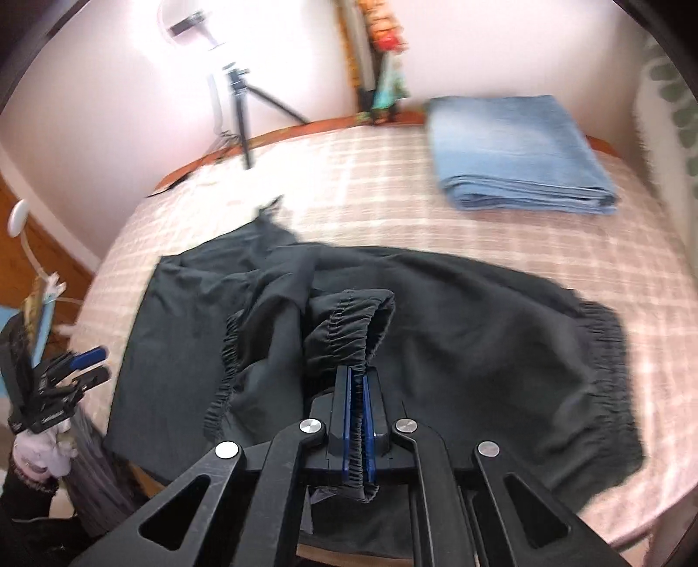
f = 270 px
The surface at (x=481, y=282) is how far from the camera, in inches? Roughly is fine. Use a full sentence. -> Seen from the camera, the surface at (x=481, y=282) lies at a depth of 7in.
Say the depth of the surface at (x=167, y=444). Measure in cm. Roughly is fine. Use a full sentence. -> The surface at (x=167, y=444) appears at a camera distance of 18cm.
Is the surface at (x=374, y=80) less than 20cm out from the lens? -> no
